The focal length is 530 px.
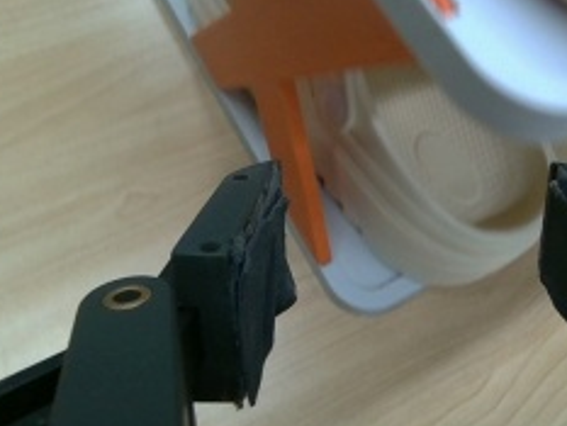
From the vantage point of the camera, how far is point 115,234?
258 mm

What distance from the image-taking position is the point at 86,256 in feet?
0.831

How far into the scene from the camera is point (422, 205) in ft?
0.682

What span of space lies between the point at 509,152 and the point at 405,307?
0.296 ft

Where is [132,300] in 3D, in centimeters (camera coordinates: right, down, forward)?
(-1.9, 1.1, 7.3)

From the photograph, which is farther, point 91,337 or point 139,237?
point 139,237

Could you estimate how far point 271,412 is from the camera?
9.10 inches

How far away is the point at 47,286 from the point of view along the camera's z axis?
0.810ft

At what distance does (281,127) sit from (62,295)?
121 mm

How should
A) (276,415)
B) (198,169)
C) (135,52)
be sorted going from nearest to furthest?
(276,415), (198,169), (135,52)

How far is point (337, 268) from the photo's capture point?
24.6 cm

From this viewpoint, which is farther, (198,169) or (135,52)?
(135,52)

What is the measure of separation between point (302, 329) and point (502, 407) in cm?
10.0

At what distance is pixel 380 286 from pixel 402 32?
15.5 centimetres

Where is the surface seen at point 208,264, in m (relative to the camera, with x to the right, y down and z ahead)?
(-0.010, 0.007, 0.073)

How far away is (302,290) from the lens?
25.3cm

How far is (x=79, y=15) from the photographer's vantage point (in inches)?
12.10

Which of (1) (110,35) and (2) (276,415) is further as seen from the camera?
(1) (110,35)

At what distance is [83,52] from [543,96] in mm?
263

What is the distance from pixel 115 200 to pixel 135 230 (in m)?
0.018

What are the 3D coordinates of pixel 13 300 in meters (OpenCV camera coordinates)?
(-0.113, 0.037, 0.244)

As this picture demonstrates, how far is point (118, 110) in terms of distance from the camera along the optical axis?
285 mm

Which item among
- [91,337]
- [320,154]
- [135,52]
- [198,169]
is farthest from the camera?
[135,52]
